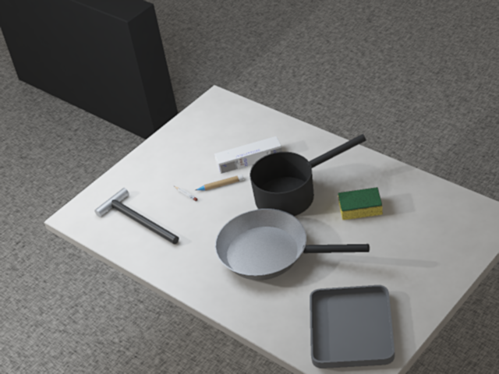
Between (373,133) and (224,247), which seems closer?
(224,247)

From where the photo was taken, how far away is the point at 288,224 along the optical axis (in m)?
2.67

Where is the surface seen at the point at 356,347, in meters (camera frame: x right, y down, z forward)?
(0.252, 0.377, 2.366)

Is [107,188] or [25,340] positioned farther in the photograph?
[25,340]

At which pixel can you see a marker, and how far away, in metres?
[221,182], 2.837 metres

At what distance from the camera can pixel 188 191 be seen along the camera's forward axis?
285.2 centimetres

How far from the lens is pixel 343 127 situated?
13.143 feet

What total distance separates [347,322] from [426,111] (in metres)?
1.77

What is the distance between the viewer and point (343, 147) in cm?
273.5

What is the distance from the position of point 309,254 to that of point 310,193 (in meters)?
0.19

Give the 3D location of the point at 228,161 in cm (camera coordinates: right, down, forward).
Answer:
(-5.9, -7.2, 286.8)

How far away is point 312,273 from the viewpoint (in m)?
2.56

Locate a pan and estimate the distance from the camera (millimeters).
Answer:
(268, 244), 2651 millimeters

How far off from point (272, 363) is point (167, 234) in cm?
71.7

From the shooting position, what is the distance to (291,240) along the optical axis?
2.65m

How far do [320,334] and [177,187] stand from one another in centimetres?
68.3

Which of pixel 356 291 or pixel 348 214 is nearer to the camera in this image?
pixel 356 291

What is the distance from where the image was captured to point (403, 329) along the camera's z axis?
2.39 metres

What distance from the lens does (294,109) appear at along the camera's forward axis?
4.13 m
